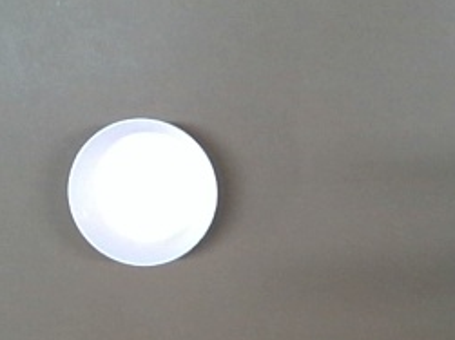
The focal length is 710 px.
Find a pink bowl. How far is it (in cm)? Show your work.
Position in the image: (142, 192)
Endpoints: (67, 192), (218, 192)
Apparent size = 218 - 67 = 151 px
Real size ≈ 12.6 cm
Depth = focal length · real size / apparent size = 710 · 12.6 / 151 = 59.2 cm
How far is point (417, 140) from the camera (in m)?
0.595
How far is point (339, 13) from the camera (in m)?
0.576
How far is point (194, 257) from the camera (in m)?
0.614
